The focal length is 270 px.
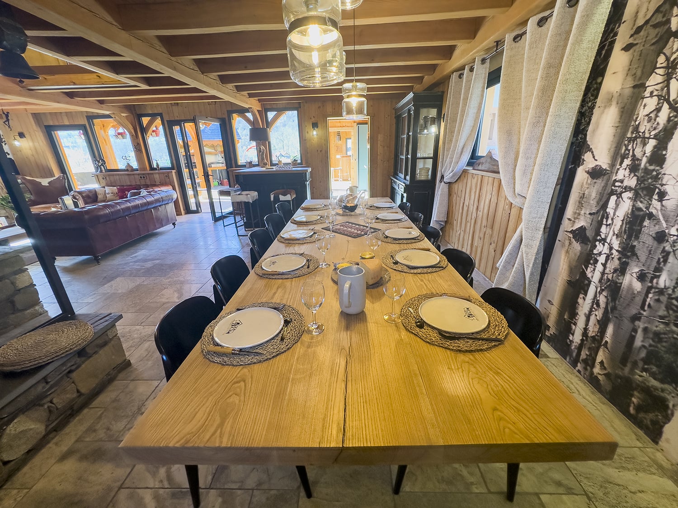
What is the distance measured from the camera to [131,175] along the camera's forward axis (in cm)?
649

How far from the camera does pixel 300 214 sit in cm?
274

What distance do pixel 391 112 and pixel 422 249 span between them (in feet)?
16.0

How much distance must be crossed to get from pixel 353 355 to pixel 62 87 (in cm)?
575

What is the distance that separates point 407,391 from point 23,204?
2.18 m

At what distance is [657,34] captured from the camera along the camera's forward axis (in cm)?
125

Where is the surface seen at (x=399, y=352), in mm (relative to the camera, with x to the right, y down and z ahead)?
(196, 320, 876)

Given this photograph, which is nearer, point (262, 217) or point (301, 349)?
point (301, 349)

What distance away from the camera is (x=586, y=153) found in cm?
163

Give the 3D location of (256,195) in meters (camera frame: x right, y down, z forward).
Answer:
(-1.46, -1.03, 4.77)

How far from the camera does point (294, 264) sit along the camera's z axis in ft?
5.00

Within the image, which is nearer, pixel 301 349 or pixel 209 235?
pixel 301 349

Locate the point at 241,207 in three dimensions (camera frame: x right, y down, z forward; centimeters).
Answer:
(-221, -105, 613)

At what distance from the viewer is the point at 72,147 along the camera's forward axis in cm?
682

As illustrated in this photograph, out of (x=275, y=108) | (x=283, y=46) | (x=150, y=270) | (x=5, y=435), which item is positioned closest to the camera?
(x=5, y=435)

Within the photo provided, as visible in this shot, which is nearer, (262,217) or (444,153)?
(444,153)

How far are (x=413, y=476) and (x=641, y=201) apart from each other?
67.1 inches

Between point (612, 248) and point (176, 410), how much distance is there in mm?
2103

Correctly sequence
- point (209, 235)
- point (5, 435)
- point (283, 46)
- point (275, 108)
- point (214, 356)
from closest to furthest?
point (214, 356) → point (5, 435) → point (283, 46) → point (209, 235) → point (275, 108)

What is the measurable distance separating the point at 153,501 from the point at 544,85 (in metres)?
3.14

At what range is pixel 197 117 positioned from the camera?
5195 millimetres

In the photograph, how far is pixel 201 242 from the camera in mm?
4504

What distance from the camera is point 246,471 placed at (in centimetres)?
124
